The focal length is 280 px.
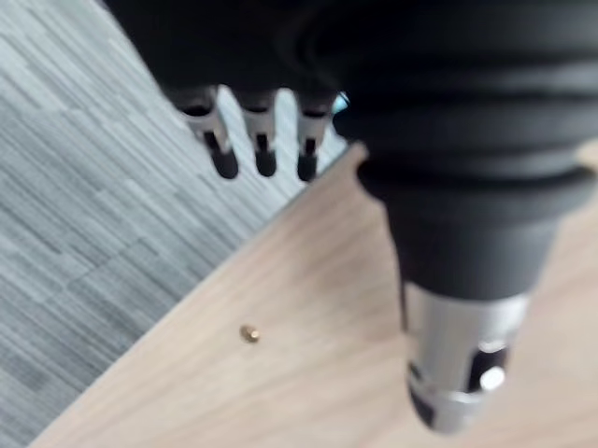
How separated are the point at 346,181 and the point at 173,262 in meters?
0.86

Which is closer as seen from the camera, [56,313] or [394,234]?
[394,234]

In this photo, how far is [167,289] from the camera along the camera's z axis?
0.76m

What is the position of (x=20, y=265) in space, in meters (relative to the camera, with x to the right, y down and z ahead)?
(-0.582, 0.073, 0.570)

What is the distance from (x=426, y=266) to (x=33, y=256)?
816 millimetres

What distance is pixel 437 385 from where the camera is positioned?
0.162 ft

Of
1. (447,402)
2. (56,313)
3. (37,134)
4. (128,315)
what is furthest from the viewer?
(37,134)

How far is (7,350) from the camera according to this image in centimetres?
48.3

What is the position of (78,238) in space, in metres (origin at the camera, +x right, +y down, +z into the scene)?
(-0.547, 0.020, 0.681)

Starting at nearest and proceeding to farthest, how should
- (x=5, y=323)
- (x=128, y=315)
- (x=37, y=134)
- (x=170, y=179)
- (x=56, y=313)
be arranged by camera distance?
(x=5, y=323) → (x=56, y=313) → (x=128, y=315) → (x=37, y=134) → (x=170, y=179)

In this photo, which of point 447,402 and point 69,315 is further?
point 69,315

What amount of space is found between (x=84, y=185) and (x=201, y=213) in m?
0.34

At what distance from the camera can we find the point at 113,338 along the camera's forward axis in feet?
2.00

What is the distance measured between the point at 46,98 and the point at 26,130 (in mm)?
167

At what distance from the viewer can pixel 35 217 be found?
2.109ft

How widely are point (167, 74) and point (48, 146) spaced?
98.5 cm

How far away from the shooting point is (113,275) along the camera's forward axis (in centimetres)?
68.7

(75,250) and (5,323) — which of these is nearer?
(5,323)

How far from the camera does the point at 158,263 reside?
0.78m

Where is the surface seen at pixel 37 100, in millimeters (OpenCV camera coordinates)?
(-785, -380, 821)

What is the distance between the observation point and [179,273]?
811 millimetres

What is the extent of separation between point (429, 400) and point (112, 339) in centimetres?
73.9

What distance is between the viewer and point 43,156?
0.73 metres
